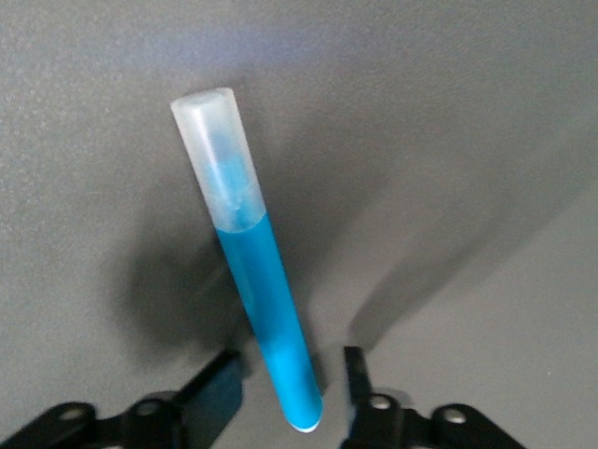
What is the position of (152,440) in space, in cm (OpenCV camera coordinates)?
(-3.4, 5.0, 9.7)

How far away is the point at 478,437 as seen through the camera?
98 millimetres

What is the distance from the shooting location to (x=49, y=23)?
0.303 feet

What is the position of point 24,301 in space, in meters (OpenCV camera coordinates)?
(-0.080, 0.022, 0.122)

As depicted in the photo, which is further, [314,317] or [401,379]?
[401,379]

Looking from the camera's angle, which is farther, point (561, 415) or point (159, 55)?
point (561, 415)

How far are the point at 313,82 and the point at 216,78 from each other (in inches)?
1.01

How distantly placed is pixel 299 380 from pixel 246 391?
0.023m

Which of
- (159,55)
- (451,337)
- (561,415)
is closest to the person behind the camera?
(159,55)

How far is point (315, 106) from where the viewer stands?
0.380ft

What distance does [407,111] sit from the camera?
123 mm

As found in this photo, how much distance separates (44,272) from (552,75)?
0.538 feet

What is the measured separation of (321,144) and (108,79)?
0.187 ft

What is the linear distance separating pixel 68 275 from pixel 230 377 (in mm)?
64

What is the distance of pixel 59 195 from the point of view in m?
0.110

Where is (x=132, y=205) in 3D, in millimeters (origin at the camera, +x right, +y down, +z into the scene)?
(-46, -5, 116)

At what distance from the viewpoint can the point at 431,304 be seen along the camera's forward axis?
0.541 ft

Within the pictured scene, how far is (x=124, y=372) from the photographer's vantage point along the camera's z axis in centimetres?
14.3

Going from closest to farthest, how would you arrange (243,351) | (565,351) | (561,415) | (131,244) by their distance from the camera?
(131,244), (243,351), (565,351), (561,415)

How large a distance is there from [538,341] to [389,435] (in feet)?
0.437

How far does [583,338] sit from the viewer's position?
20.4 centimetres

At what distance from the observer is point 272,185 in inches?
4.89
